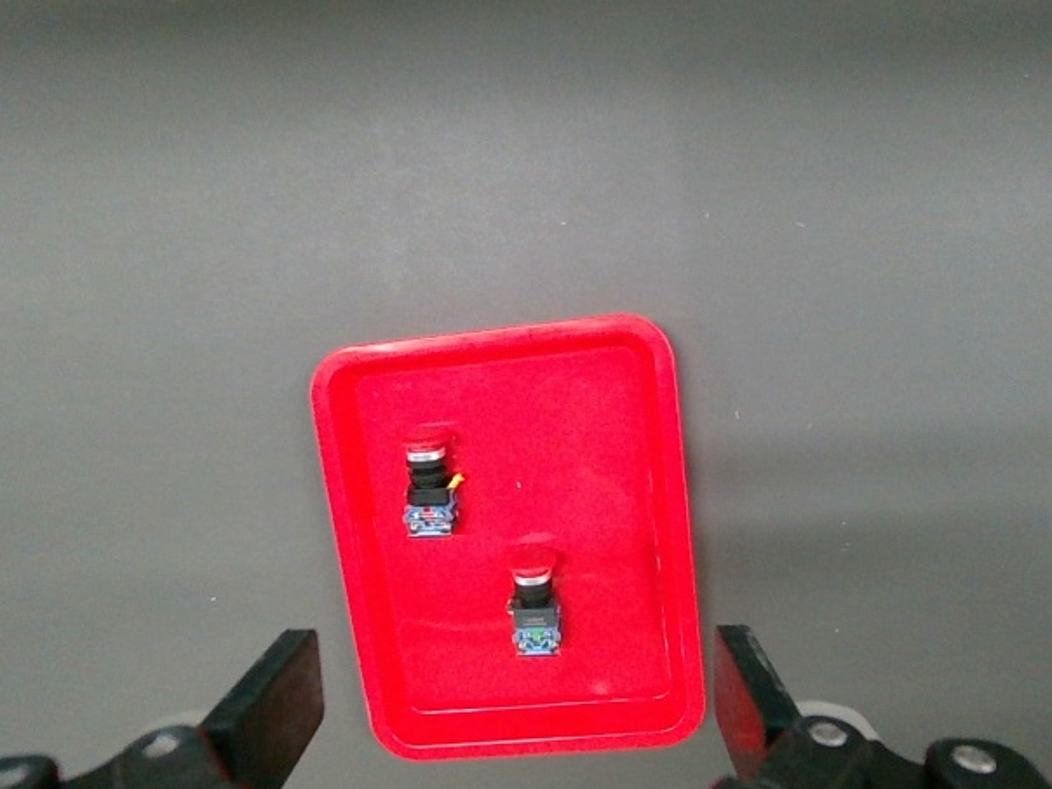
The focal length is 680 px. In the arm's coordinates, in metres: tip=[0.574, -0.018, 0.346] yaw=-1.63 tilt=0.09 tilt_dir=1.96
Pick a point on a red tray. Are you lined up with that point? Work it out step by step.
Red tray: at (559, 413)
Spot straight below the gripper: (588, 439)
Error right in the picture ≈ -0.022 m
Error up in the picture ≈ 0.020 m
Picture right, in the arm's axes = (cos(yaw), sin(yaw)) = (cos(-1.63), sin(-1.63)) = (-0.059, -0.998)
Picture up, in the arm's axes = (-sin(yaw), cos(yaw)) = (0.998, -0.059)
Move = error right × picture right + error up × picture up = -0.022 × (-0.059, -0.998) + 0.020 × (0.998, -0.059) = (0.021, 0.021) m
Goal = tip + move = (0.574, -0.018) + (0.021, 0.021) = (0.595, 0.003) m
Length of the move = √(0.021² + 0.021²) = 0.030 m
Lined up (within 0.02 m)? 0.030 ≥ 0.02, so no
